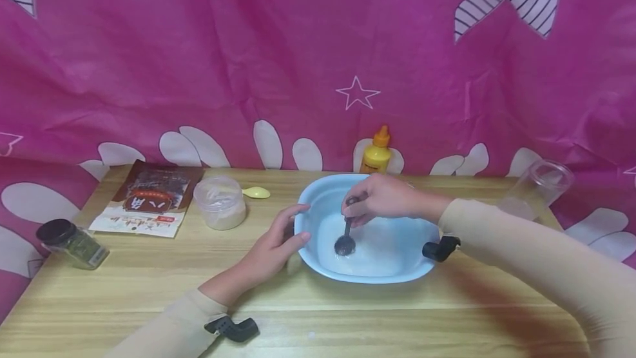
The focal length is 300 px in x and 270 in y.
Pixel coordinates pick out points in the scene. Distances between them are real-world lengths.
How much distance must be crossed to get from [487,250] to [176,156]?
24.33 inches

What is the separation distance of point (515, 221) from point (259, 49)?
45.5 cm

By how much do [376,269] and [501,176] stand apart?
45.0 centimetres

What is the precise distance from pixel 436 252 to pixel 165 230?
0.484 metres

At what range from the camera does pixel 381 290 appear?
51.6 cm

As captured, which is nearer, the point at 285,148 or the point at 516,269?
the point at 516,269

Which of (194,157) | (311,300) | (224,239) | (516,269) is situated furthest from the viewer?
(194,157)

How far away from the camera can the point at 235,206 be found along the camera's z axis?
577mm

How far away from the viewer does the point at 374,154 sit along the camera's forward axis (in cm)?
62.4

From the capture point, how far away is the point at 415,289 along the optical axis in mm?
518

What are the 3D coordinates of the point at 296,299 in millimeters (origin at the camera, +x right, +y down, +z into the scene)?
(-36, 227, 504)

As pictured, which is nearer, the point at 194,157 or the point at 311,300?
the point at 311,300

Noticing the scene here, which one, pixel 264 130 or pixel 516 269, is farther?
pixel 264 130

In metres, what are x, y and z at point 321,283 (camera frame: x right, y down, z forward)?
(0.007, 0.207, 0.527)

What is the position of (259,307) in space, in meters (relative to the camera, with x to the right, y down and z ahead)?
(-0.097, 0.235, 0.489)

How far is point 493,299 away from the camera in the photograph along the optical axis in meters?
0.498

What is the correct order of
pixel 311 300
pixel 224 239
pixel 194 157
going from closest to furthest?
pixel 311 300
pixel 224 239
pixel 194 157

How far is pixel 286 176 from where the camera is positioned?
0.719 m

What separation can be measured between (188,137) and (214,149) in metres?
0.056

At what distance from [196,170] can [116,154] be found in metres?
0.151

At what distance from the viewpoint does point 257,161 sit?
699 millimetres

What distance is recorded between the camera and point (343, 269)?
21.38 inches

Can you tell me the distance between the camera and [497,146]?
646mm
